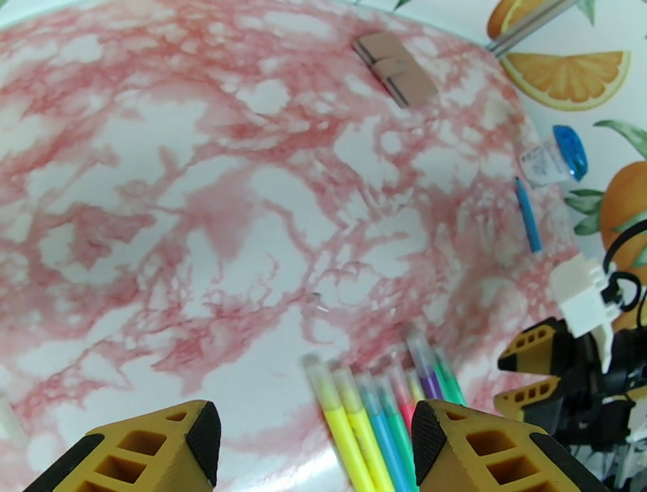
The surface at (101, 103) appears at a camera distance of 209 mm.
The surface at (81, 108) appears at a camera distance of 200 mm.
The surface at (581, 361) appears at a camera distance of 196 mm.
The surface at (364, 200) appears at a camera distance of 300 mm.
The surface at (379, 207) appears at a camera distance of 306 mm.
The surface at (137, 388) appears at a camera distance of 183 mm.
